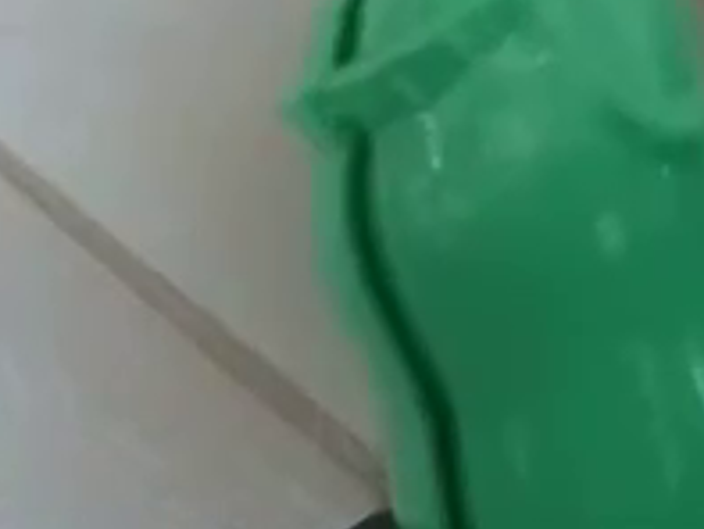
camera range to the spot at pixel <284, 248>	4 inches
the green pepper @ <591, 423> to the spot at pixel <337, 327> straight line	1 inch
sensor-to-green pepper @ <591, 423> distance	3 inches
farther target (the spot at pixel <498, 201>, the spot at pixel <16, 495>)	the spot at pixel <16, 495>
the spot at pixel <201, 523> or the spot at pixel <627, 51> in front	the spot at pixel <627, 51>
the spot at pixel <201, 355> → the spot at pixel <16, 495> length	1 inch
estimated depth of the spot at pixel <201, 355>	4 inches
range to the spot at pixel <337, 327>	4 inches
